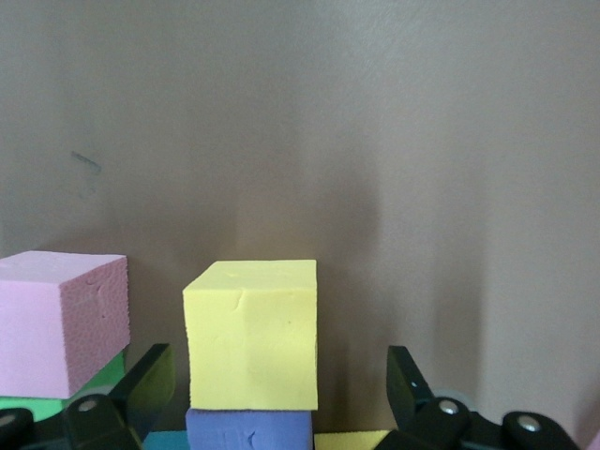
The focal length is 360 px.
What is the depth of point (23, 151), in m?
0.217
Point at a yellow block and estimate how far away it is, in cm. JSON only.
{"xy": [250, 309], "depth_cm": 16.1}
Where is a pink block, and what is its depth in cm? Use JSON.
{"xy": [63, 300], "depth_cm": 17.2}
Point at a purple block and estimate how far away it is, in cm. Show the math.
Location: (213, 430)
Endpoints: (187, 429), (311, 429)
Span in pixels = 311 - 187 = 124 px
True span: about 5.9 cm
Depth = focal length * true span / span in pixels = 360 * 5.9 / 124 = 17.1 cm
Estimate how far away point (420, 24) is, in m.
0.202
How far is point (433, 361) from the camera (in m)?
0.231
